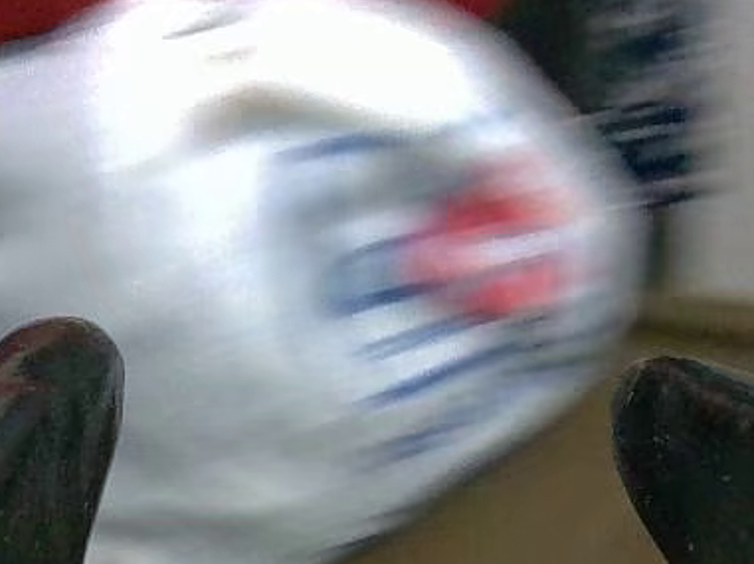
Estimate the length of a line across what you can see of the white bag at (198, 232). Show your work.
True size ≈ 22.6 cm
Edges: (86, 16), (358, 539)
Size in the image = √((358 - 86)² + (539 - 16)²) = 590 px
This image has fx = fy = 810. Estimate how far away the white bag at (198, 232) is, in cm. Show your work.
Depth = focal length · true size / size in the image = 810 · 22.6 / 590 = 31.0 cm
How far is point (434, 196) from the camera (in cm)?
31.0
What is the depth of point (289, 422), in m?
0.275
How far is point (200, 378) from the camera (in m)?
0.266
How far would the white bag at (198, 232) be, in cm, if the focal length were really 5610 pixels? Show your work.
Depth = focal length · true size / size in the image = 5610 · 22.6 / 590 = 214.9 cm
